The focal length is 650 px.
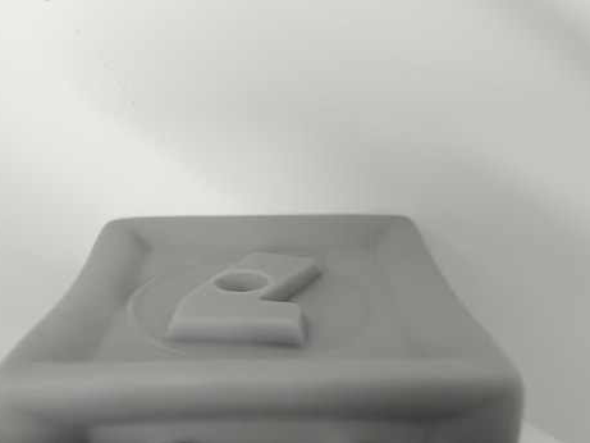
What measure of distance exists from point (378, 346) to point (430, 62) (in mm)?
52

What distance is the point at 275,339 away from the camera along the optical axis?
0.08 m

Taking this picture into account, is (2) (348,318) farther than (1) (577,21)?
No

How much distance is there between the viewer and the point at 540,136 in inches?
4.52

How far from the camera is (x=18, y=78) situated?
107 millimetres

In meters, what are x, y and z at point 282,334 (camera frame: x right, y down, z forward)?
(-0.002, 0.014, 0.081)

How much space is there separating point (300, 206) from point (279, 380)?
5.0 cm

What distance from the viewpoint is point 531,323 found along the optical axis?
12.6cm

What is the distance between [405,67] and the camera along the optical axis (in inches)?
4.32

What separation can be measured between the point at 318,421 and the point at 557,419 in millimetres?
81

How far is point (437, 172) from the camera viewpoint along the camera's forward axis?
4.56 inches

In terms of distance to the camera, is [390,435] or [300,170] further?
[300,170]

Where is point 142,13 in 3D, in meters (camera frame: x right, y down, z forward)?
(-0.025, -0.034, 0.104)

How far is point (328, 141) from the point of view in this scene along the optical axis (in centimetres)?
11.3

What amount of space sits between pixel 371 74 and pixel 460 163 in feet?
0.07

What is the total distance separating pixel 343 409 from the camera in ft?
0.23

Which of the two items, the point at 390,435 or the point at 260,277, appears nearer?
the point at 390,435

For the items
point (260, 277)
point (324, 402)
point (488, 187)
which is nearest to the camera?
point (324, 402)

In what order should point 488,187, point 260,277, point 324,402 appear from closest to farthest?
point 324,402 → point 260,277 → point 488,187

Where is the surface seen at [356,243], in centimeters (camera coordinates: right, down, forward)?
(1.1, 0.4, 11.2)

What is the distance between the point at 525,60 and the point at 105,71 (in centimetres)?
7.0

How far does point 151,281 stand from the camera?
0.317 ft

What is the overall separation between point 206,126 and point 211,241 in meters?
0.02
